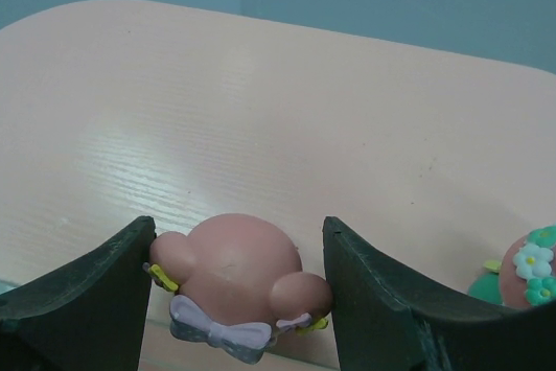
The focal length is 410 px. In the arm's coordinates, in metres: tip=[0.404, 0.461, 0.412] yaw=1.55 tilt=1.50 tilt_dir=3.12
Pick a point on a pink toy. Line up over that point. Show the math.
Pink toy: at (233, 270)
Spot straight below the gripper: (240, 226)
Gap right in the picture ≈ -0.002 m
Gap up in the picture ≈ -0.024 m
Picture right, in the arm's axes = (cos(yaw), sin(yaw)) = (cos(1.55), sin(1.55)) = (0.021, 1.000)
Picture up, in the arm's axes = (-sin(yaw), cos(yaw)) = (-1.000, 0.021)
Move = gap right × picture right + gap up × picture up = -0.002 × (0.021, 1.000) + (-0.024) × (-1.000, 0.021) = (0.024, -0.003) m
New position = tip + move = (0.404, 0.461) + (0.024, -0.003) = (0.428, 0.458) m
Length of the move = √(0.024² + (-0.003)²) = 0.024 m
Lined up already (within 0.02 m)? 0.024 ≥ 0.02, so no
